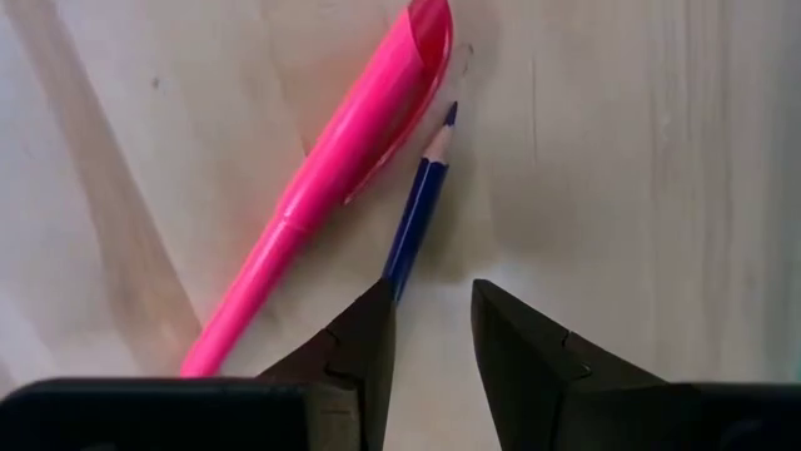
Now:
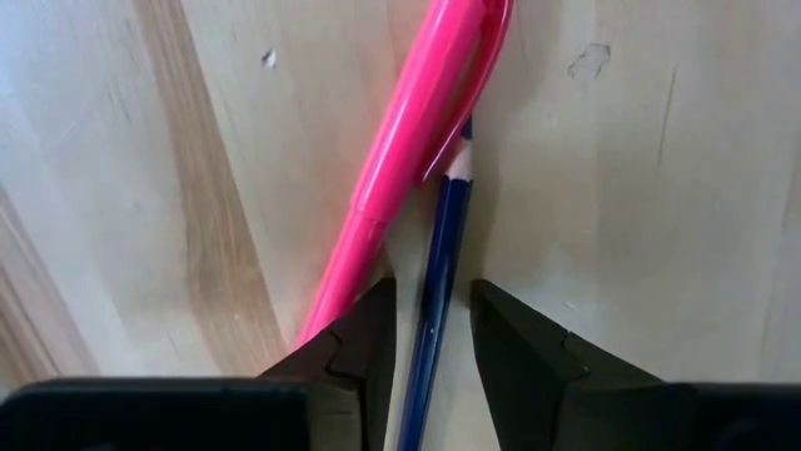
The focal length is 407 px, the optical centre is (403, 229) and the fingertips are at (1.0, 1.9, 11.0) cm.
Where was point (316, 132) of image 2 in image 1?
[208, 141]
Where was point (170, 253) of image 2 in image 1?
[89, 277]
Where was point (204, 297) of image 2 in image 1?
[127, 314]
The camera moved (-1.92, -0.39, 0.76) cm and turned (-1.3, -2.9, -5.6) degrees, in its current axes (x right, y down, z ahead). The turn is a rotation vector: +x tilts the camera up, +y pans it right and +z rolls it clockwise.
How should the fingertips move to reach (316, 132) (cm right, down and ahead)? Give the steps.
In image 1: (208, 141)
Lens distortion: small
Corrected for the turn = (208, 141) rotated by (1.3, 2.9, 5.6) degrees = (241, 116)
Parallax in x = 241 - 316 = -75 px
Pixels from centre = 241 - 403 = -162 px
Depth = (focal length × move right - pixels from centre × move ahead) / parallax = (407 × (-1.92) - (-162) × 0.76) / (-75) = (-781.44 - (-123.12)) / (-75) = -658.32 / (-75) = 8.8 cm
Right of the camera = (x - centre x) × depth / focal length = (316 - 403) × 8.8 / 407 = -1.9 cm
Down from the camera = (y - centre y) × depth / focal length = (132 - 229) × 8.8 / 407 = -2.1 cm
Offset = (right, down, depth) - fingertips = (-1.9, -2.1, 8.8) - (1.0, 1.9, 11.0) = (-2.9, -4.0, -2.2) cm
Between the fingers? no
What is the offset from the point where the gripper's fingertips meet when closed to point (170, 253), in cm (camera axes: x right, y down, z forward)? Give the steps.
In image 1: (89, 277)
Lens distortion: small
Corrected for the turn = (89, 277) rotated by (1.3, 2.9, 5.6) degrees = (119, 237)
Parallax in x = 119 - 170 = -51 px
Pixels from centre = 119 - 403 = -284 px
Depth = (focal length × move right - pixels from centre × move ahead) / parallax = (407 × (-1.92) - (-284) × 0.76) / (-51) = (-781.44 - (-215.84)) / (-51) = -565.6 / (-51) = 11.1 cm
Right of the camera = (x - centre x) × depth / focal length = (170 - 403) × 11.1 / 407 = -6.4 cm
Down from the camera = (y - centre y) × depth / focal length = (253 - 229) × 11.1 / 407 = 0.7 cm
Offset = (right, down, depth) - fingertips = (-6.4, 0.7, 11.1) - (1.0, 1.9, 11.0) = (-7.4, -1.2, 0.1) cm
Between the fingers? no
